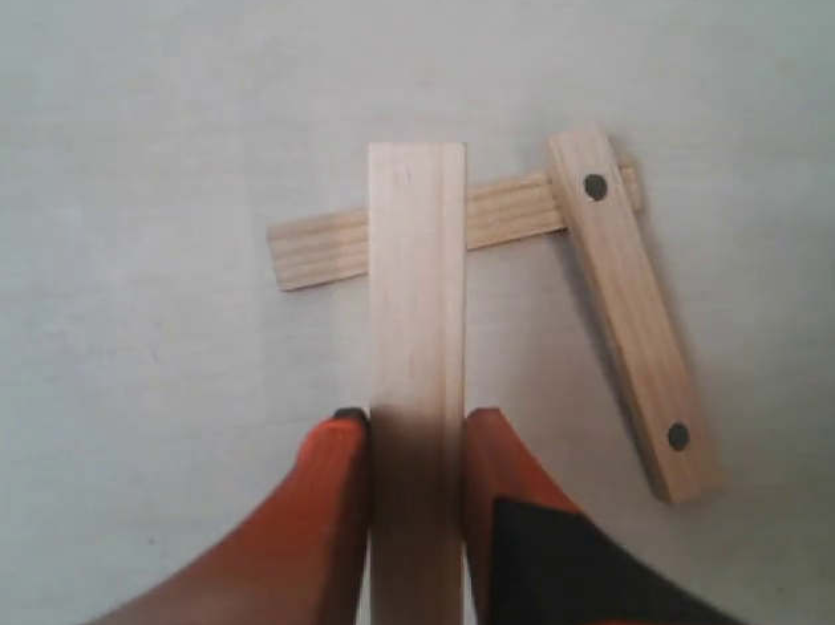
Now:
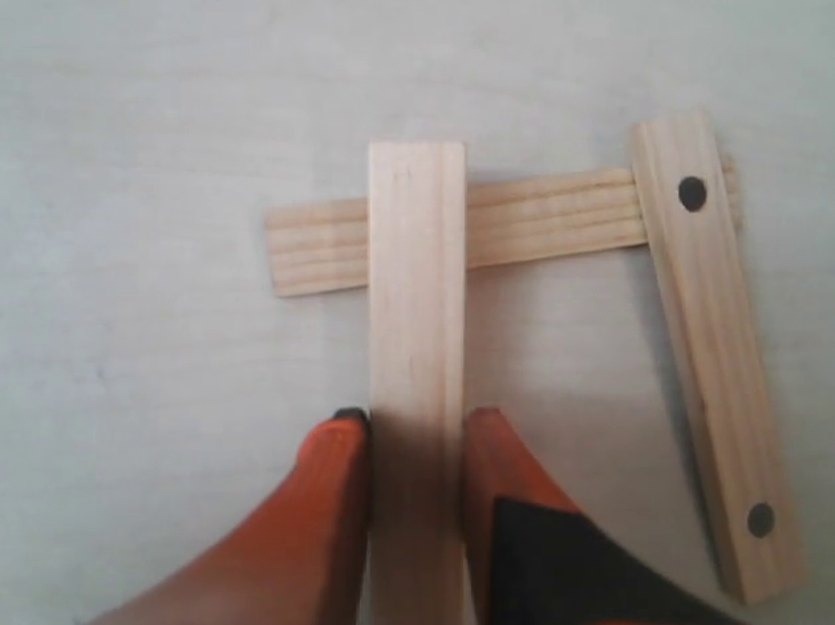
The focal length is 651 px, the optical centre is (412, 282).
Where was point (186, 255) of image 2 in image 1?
[209, 266]
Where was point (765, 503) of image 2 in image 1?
[680, 423]
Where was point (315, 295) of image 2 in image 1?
[309, 289]
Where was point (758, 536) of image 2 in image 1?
[677, 450]
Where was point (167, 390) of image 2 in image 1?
[203, 370]
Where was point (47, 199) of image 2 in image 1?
[102, 233]
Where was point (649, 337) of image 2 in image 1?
[577, 302]
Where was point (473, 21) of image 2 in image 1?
[415, 69]
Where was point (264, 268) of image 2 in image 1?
[269, 272]
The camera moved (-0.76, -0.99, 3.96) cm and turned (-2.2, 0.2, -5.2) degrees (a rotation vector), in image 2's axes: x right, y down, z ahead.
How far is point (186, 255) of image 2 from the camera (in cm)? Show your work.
In image 1: (209, 266)
Lens distortion: small
Corrected for the turn = (209, 266) rotated by (2.2, -0.2, 5.2) degrees = (209, 222)
Parallax in y = 222 - 255 = -33 px
Pixels from centre = 222 - 282 = -60 px
Depth = (focal length * move down - pixels from centre * move ahead) / parallax = (651 * (-0.99) - (-60) * 3.96) / (-33) = (-644.49 - (-237.6)) / (-33) = -406.89 / (-33) = 12.3 cm
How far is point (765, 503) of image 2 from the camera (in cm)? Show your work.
In image 1: (680, 423)
Lens distortion: small
Corrected for the turn = (680, 423) rotated by (2.2, -0.2, 5.2) degrees = (663, 420)
Parallax in x = 663 - 765 = -102 px
Pixels from centre = 663 - 412 = 251 px
Depth = (focal length * move right - pixels from centre * move ahead) / parallax = (651 * (-0.76) - 251 * 3.96) / (-102) = (-494.76 - 993.96) / (-102) = -1488.72 / (-102) = 14.6 cm
